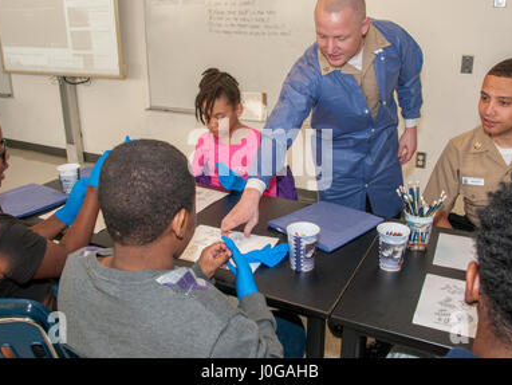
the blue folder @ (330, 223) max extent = 0.3 m
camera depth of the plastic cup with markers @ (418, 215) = 1.6 m
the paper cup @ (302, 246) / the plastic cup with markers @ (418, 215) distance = 0.3 m
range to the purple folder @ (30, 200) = 2.0 m
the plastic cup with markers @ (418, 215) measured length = 0.2 m
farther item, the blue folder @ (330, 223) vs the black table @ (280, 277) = the blue folder
